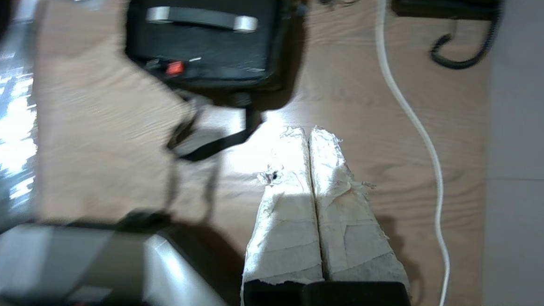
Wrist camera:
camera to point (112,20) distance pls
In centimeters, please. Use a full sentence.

From where the picture was taken, point (112,20) is about 75.2 cm away.

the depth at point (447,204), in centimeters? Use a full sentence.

From the viewpoint of this photo, point (447,204) is 63.2 cm away.

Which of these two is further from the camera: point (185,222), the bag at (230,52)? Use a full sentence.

Of the pair point (185,222) and the bag at (230,52), the one farther out is point (185,222).

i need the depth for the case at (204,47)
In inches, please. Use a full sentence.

Seen from the camera, the case at (204,47) lies at a depth of 22.5 in.

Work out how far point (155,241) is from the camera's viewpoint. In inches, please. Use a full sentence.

The distance between the lens and point (155,241) is 17.7 in.

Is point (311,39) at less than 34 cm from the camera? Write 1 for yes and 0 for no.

0

